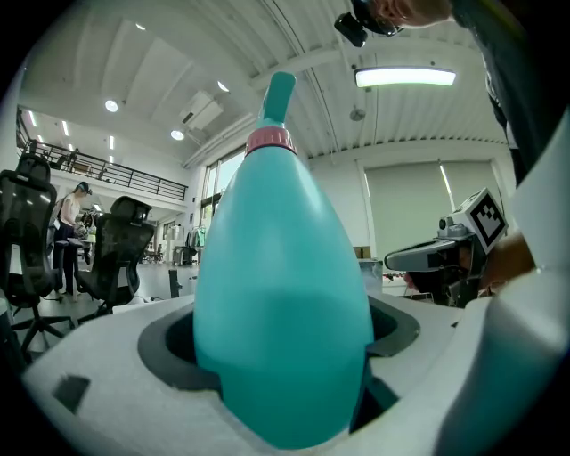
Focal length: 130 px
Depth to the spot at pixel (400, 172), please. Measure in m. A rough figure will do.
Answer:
2.0 metres
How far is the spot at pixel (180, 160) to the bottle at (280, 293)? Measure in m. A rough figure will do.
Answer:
7.1 metres
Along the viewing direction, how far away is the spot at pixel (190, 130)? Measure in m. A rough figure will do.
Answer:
3.8 metres
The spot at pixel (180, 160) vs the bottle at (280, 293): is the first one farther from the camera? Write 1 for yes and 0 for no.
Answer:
1
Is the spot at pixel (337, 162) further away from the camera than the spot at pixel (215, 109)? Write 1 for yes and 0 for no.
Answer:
0
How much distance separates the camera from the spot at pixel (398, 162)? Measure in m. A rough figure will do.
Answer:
2.0 metres
